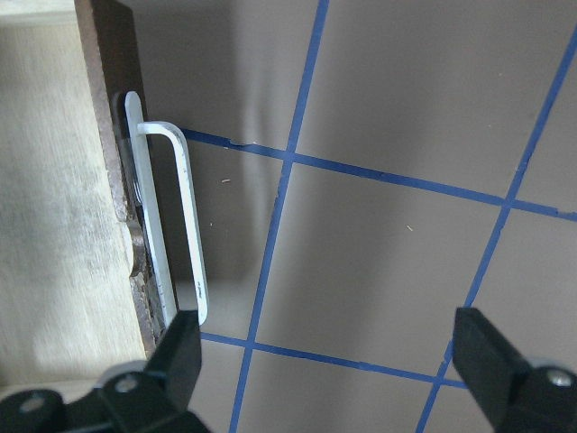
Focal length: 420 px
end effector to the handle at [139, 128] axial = 14.0 centimeters
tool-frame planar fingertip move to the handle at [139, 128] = Left by 12.0 centimeters / up by 6.9 centimeters
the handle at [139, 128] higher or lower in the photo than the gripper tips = Higher
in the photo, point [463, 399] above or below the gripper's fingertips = Below
